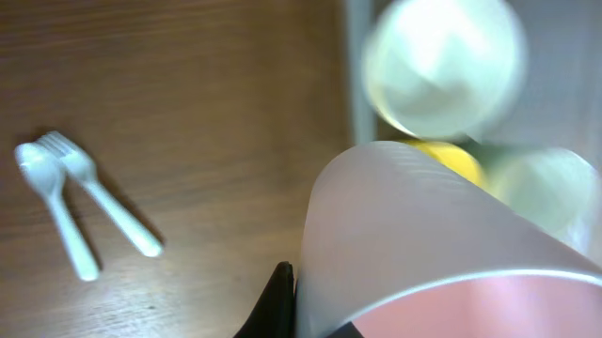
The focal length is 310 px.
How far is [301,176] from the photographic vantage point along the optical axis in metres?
0.33

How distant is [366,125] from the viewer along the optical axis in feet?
1.05

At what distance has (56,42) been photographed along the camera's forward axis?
0.914 ft

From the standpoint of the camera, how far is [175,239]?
0.34m

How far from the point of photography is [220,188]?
0.33 meters

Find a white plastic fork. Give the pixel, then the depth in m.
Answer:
(107, 203), 0.316 m

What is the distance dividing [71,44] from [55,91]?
48mm

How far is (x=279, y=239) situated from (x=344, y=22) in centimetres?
23.9

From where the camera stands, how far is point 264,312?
0.06 m

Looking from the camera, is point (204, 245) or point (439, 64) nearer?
point (439, 64)

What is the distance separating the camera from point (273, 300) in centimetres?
6.8

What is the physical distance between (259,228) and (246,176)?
0.06 meters

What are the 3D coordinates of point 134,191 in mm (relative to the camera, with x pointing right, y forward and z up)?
(-177, 321, -22)

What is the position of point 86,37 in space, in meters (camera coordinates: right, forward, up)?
(-0.200, 0.279, 0.123)

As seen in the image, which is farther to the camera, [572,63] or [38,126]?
[572,63]

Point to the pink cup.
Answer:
(442, 253)

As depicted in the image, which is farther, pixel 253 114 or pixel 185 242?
pixel 185 242

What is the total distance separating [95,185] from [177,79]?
0.455 feet

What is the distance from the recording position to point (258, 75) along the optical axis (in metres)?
0.30
